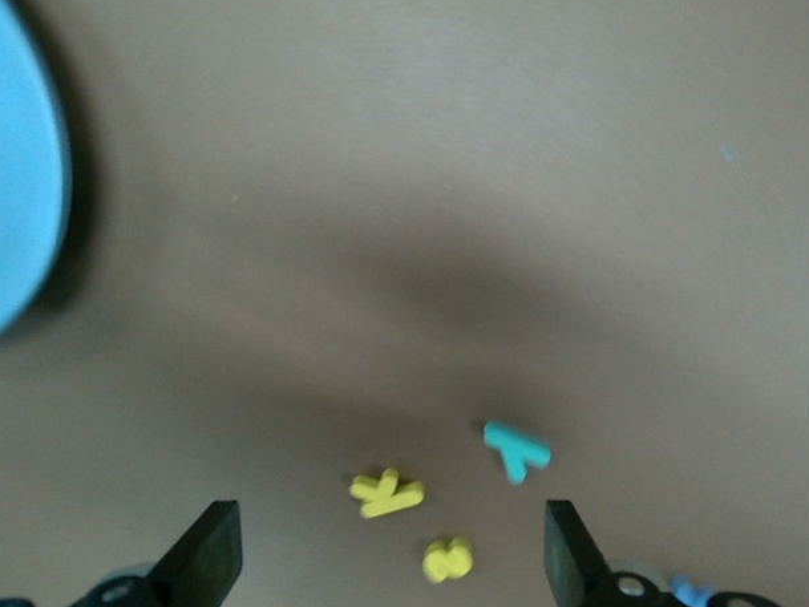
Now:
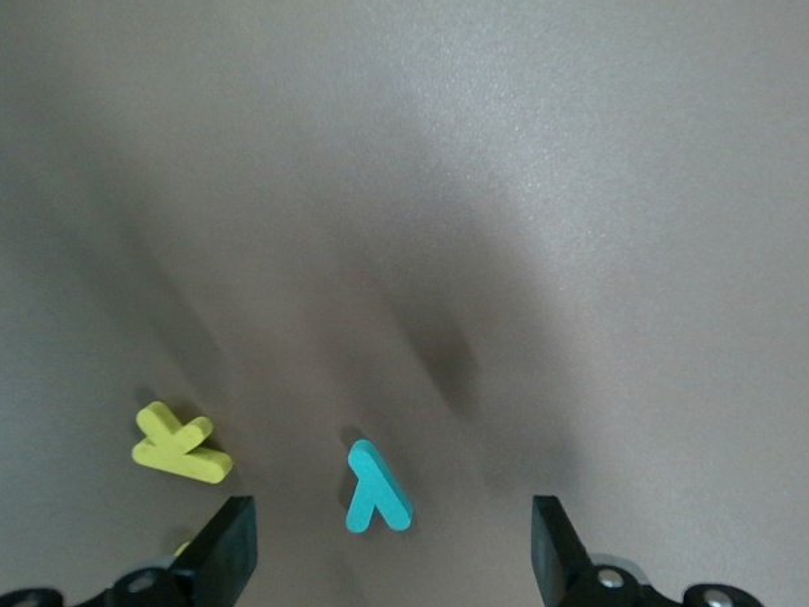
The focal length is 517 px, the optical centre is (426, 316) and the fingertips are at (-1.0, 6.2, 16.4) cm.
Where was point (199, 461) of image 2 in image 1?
[403, 495]
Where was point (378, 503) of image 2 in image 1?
[523, 454]
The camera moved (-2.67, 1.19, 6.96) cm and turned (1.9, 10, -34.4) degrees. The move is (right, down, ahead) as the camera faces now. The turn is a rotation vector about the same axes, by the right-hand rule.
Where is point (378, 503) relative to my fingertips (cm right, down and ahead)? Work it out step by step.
In image 1: (523, 454)
Lens distortion: small
Corrected for the turn = (523, 454) rotated by (-1.9, -10, 34.4) degrees = (337, 476)
Disparity in x = 337 − 378 = -41 px
Pixels from centre = 337 − 426 = -89 px
Depth = (focal length × move right − pixels from centre × move ahead) ÷ disparity = (517 × (-2.67) − (-89) × 6.96) ÷ (-41) = (-1380.39 − (-619.44)) ÷ (-41) = -760.95 ÷ (-41) = 18.6 cm
Right of the camera = (x − centre x) × depth ÷ focal length = (378 − 426) × 18.6 ÷ 517 = -1.7 cm
Down from the camera = (y − centre y) × depth ÷ focal length = (503 − 316) × 18.6 ÷ 517 = 6.7 cm
Offset = (right, down, depth) − fingertips = (-1.7, 6.7, 18.6) − (-1.0, 6.2, 16.4) = (-0.7, 0.5, 2.2) cm
Would the fingertips close on that exact spot? no
